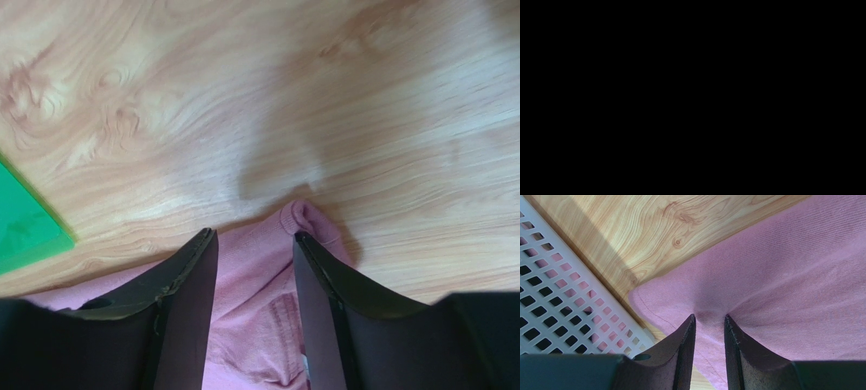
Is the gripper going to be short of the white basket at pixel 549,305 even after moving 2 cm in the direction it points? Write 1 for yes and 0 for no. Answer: 0
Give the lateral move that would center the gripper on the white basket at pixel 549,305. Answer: 12.4 cm left
